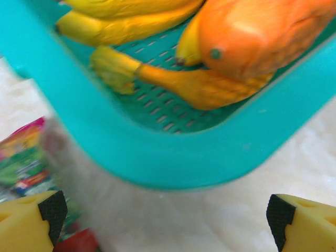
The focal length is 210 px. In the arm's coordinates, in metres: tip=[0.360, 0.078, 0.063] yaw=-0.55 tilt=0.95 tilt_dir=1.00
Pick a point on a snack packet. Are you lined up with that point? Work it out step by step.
Snack packet: at (21, 157)
Going straight down, the gripper lands at: (166, 203)
Gap right in the image ≈ -0.089 m
Gap up in the image ≈ 0.028 m
Image right, in the arm's axes = (cos(yaw), sin(yaw)) = (cos(-0.55), sin(-0.55)) = (0.853, -0.523)
Image up, in the arm's axes = (-sin(yaw), cos(yaw)) = (0.523, 0.853)
Move = gap right × image right + gap up × image up = -0.089 × (0.853, -0.523) + 0.028 × (0.523, 0.853) = (-0.061, 0.070) m
New position = tip + move = (0.360, 0.078) + (-0.061, 0.070) = (0.299, 0.148) m
Distance to move = √((-0.061)² + 0.070²) = 0.093 m
Lined up (within 0.02 m)? 0.093 ≥ 0.02, so no
